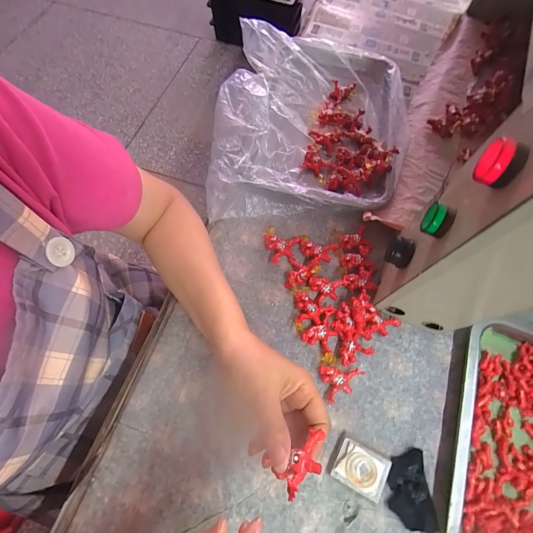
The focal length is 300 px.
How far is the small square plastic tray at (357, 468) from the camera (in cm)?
29.6
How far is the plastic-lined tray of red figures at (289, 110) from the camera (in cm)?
45.6
